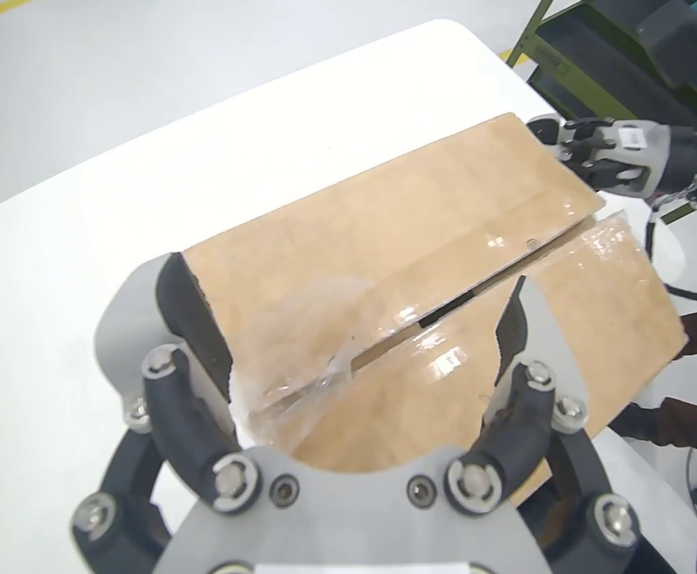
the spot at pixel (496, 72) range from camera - 52.1 centimetres
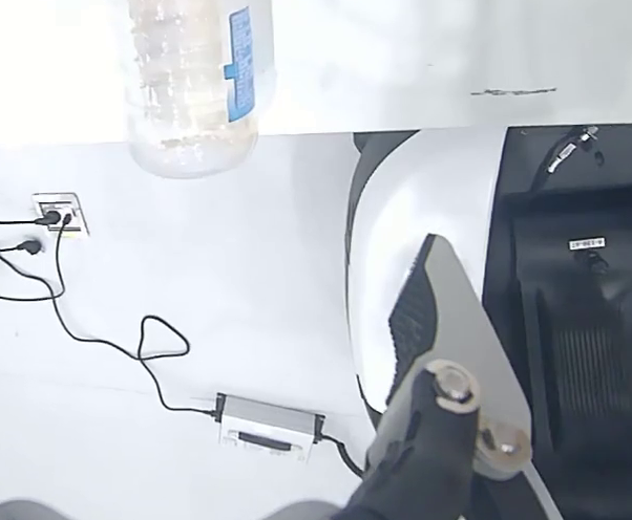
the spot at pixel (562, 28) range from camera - 25.2 centimetres
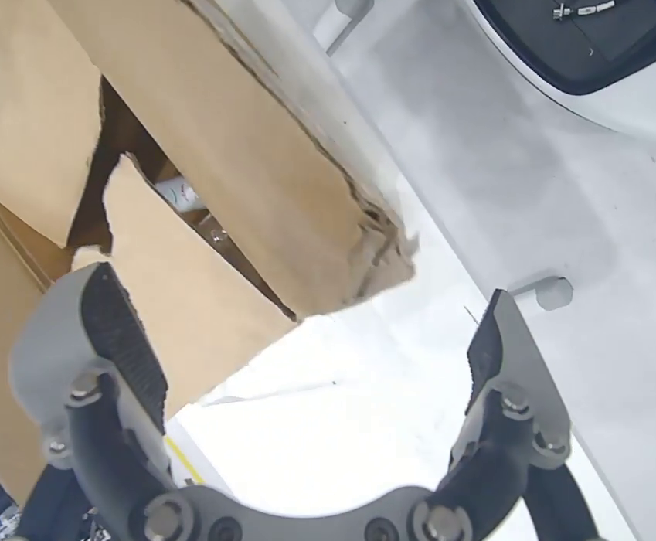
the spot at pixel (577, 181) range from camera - 73.6 centimetres
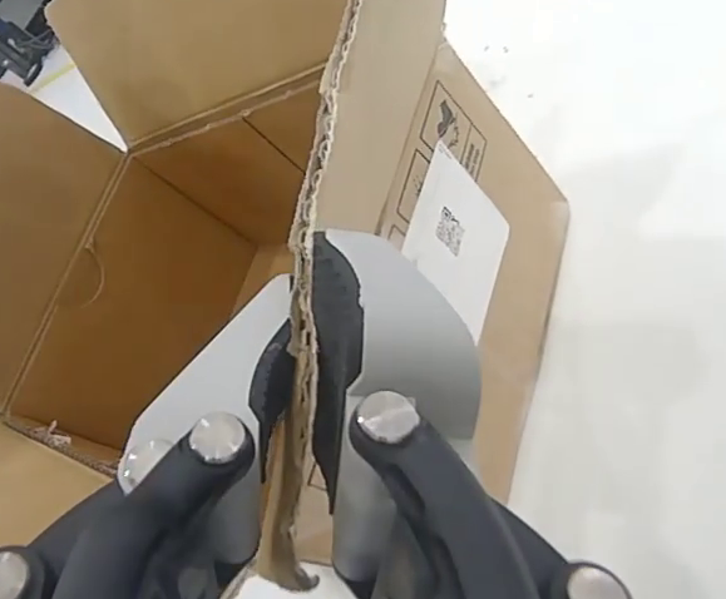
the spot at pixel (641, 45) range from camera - 40.6 centimetres
